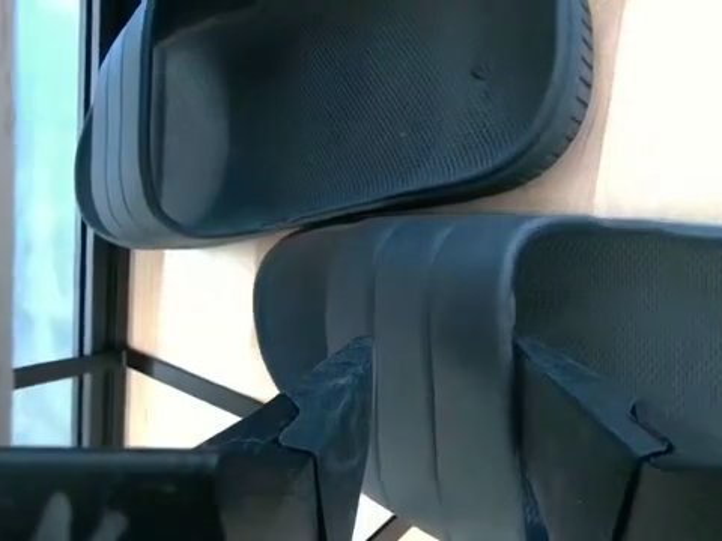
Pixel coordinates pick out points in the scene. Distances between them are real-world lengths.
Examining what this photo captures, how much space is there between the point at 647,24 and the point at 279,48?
128 millimetres

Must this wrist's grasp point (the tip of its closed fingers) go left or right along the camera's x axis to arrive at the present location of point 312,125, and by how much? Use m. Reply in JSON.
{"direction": "left", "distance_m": 0.037}

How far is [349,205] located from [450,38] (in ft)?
0.201

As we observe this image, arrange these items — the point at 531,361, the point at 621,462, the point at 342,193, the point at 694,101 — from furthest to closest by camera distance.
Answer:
the point at 342,193, the point at 694,101, the point at 531,361, the point at 621,462

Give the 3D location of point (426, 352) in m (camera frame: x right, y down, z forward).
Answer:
(0.015, 0.019, 0.112)

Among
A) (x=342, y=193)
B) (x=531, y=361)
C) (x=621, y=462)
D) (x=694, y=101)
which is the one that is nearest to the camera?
(x=621, y=462)

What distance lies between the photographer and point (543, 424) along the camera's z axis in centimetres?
8.2

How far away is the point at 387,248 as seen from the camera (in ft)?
0.414

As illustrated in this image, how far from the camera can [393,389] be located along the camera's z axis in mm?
119

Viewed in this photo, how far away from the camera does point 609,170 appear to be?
0.414 ft

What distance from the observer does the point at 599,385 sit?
7.6 cm

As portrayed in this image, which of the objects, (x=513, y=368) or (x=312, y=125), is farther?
(x=312, y=125)

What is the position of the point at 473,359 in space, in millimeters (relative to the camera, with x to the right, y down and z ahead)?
(24, 19, 103)

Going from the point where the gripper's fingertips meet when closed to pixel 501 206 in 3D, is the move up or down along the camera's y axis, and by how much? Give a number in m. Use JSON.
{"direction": "up", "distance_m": 0.039}

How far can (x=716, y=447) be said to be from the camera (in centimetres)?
5.6

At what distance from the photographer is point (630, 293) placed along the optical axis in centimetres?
12.2

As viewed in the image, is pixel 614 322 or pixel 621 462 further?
pixel 614 322

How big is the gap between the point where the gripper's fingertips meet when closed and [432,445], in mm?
21

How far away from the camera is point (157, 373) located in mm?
251

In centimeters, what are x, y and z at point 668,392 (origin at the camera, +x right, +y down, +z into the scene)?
(7.8, 3.1, 11.7)

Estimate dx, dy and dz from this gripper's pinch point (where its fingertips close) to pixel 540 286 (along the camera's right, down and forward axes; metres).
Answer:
(0.032, -0.016, 0.026)

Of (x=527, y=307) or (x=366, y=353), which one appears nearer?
(x=366, y=353)

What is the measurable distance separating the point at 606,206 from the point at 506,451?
72 millimetres

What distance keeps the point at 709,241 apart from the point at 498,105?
0.067 meters

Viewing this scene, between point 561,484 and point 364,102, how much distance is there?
0.437 ft

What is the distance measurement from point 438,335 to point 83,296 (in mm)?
221

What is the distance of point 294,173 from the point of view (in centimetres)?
18.6
